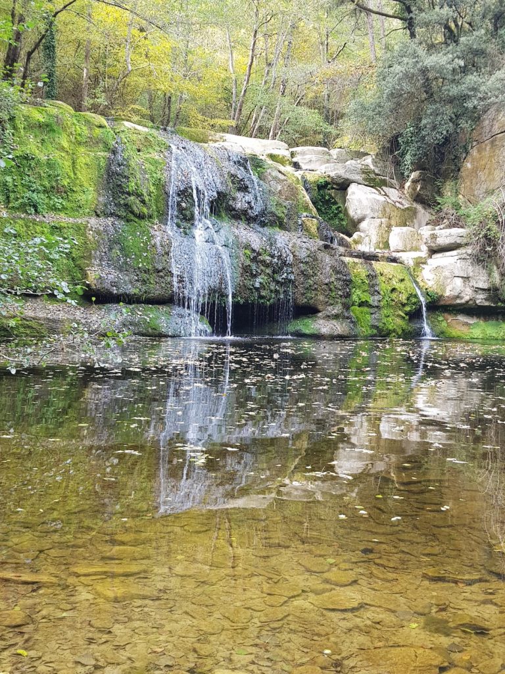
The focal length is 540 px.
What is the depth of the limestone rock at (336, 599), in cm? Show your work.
Endpoints: (309, 600), (362, 600)
True size ≈ 21.7 cm
Apparent size = 362 - 309 = 53 px
Depth = focal length × true size / apparent size = 540 × 21.7 / 53 = 221.1 cm
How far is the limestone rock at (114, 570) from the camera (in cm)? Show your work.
Endpoints: (70, 570), (148, 570)
True size ≈ 34.1 cm
Apparent size = 148 - 70 = 78 px
Depth = focal length × true size / apparent size = 540 × 34.1 / 78 = 236.1 cm
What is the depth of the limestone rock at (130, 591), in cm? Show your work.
Endpoints: (93, 590), (156, 590)
True size ≈ 26.1 cm
Apparent size = 156 - 93 = 63 px
Depth = focal length × true size / apparent size = 540 × 26.1 / 63 = 223.7 cm
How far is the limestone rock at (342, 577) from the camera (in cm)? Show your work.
Endpoints: (322, 575), (357, 580)
True size ≈ 15.7 cm
Apparent size = √((357 - 322)² + (580 - 575)²) = 35 px
Depth = focal length × true size / apparent size = 540 × 15.7 / 35 = 242.2 cm
